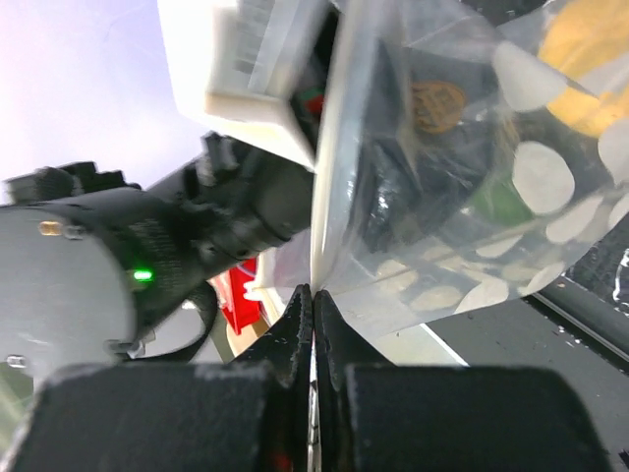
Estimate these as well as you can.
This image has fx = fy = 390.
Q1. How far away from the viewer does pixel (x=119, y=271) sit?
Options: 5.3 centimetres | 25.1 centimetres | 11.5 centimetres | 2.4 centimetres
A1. 11.5 centimetres

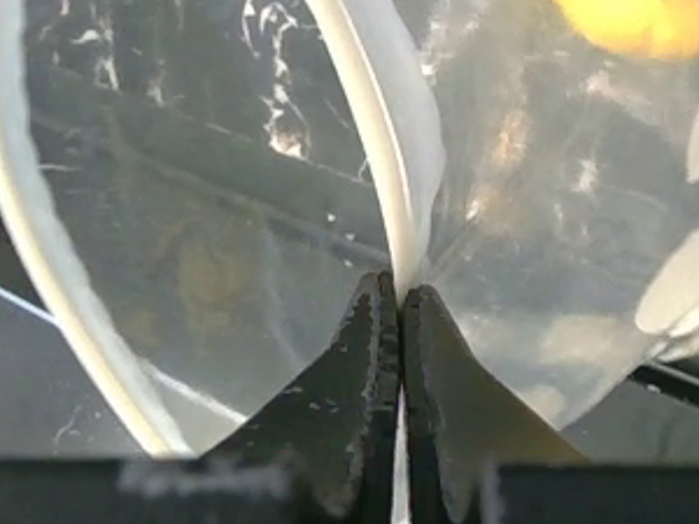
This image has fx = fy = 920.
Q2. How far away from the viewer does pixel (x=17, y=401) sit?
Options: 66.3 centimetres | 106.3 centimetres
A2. 66.3 centimetres

